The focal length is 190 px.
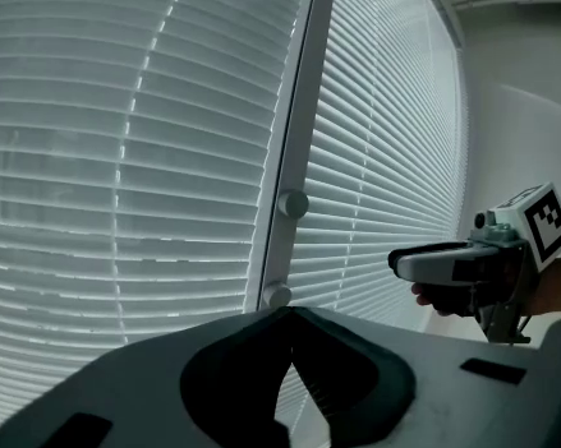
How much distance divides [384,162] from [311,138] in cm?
23.6

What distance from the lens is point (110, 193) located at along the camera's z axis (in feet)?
0.475

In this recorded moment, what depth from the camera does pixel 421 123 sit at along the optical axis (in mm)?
445

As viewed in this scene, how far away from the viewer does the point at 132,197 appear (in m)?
0.157

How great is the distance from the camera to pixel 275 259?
23.6 centimetres

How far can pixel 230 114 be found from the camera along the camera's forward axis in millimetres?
186

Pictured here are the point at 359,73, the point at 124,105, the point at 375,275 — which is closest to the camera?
the point at 124,105

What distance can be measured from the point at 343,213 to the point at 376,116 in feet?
0.703

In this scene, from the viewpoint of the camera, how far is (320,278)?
1.099 feet

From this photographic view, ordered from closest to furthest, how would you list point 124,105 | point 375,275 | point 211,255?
point 124,105, point 211,255, point 375,275

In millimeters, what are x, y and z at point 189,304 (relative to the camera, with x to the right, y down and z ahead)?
(-107, 95, 209)

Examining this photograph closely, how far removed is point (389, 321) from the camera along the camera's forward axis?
57.1cm

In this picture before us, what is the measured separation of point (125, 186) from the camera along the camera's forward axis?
15.1cm

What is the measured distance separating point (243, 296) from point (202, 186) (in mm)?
144

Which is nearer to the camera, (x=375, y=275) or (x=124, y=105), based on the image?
(x=124, y=105)

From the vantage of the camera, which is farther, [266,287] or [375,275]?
[375,275]

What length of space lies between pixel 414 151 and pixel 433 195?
0.820 feet

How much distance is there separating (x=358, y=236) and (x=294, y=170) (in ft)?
0.739

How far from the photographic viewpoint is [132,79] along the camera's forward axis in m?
0.128

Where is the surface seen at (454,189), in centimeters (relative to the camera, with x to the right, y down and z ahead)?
(84.8, -16.1, 73.3)

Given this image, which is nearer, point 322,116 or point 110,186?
point 110,186

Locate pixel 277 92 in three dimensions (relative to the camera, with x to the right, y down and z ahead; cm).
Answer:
(-0.4, -15.9, 20.4)

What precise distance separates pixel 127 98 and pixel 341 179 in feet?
1.012
